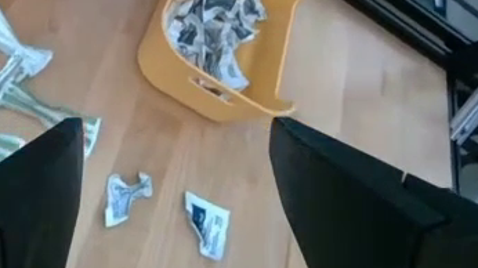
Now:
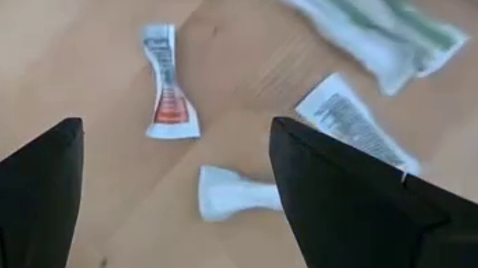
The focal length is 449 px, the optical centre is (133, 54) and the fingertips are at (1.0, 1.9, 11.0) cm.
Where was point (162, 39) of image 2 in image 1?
out of view
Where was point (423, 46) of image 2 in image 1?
[0, 153]
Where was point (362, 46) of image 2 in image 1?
out of view
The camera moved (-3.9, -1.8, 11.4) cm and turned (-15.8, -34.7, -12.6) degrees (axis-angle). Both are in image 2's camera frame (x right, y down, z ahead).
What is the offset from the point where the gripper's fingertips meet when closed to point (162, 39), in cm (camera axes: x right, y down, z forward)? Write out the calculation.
In image 1: out of view, so can't triangulate
Depth by eye ≈ 23.8 cm
Right of the camera = (x - centre x) * depth / focal length = (162 - 133) * 23.8 / 449 = 1.5 cm
Down from the camera = (y - centre y) * depth / focal length = (39 - 54) * 23.8 / 449 = -0.8 cm
Offset = (right, down, depth) - fingertips = (1.5, -0.8, 23.8) - (1.0, 1.9, 11.0) = (0.5, -2.7, 12.8) cm
Would closing now pinch that exact spot? no
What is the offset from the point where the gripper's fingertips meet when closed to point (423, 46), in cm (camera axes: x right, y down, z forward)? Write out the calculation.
In image 1: (0, 153)
Lens distortion: small
Corrected for the turn = (0, 153) rotated by (15.8, 34.7, 12.6) degrees = (276, 25)
Disparity in x = 276 - 423 = -147 px
Pixels from centre = 276 - 133 = 143 px
Depth = (focal length * move right - pixels from centre * move ahead) / disparity = (449 * (-3.9) - 143 * 11.4) / (-147) = (-1751.1 - 1630.2) / (-147) = -3381.3 / (-147) = 23.0 cm
Right of the camera = (x - centre x) * depth / focal length = (423 - 133) * 23.0 / 449 = 14.9 cm
Down from the camera = (y - centre y) * depth / focal length = (46 - 54) * 23.0 / 449 = -0.4 cm
Offset = (right, down, depth) - fingertips = (14.9, -0.4, 23.0) - (1.0, 1.9, 11.0) = (13.9, -2.3, 12.0) cm
Would closing now pinch that exact spot? no
